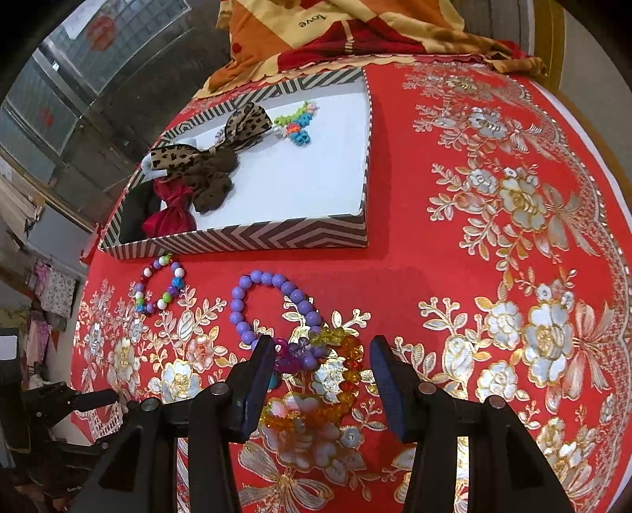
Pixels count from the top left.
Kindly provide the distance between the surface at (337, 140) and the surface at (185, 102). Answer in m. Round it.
0.89
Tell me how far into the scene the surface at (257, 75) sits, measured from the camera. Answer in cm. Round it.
34
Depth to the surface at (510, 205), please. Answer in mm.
136
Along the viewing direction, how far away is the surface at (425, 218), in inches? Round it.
6
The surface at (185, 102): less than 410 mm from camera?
No
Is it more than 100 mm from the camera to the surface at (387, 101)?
Yes
